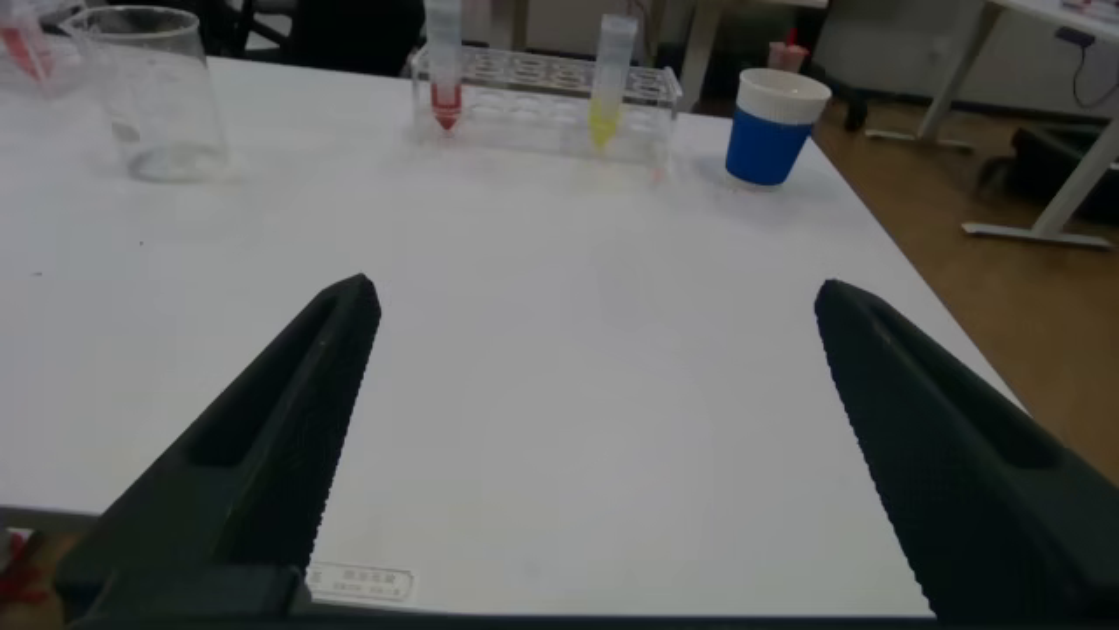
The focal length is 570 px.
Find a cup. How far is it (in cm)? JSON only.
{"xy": [782, 97], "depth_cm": 46.6}
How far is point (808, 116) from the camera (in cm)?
47.6
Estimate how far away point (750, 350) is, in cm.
35.1
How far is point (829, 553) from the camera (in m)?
0.25
